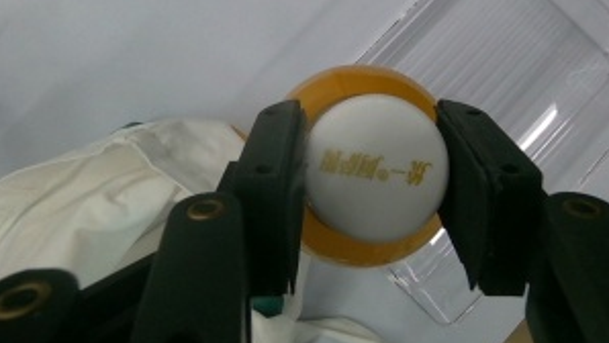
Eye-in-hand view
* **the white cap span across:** 1.1 inches
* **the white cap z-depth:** 3.6 inches
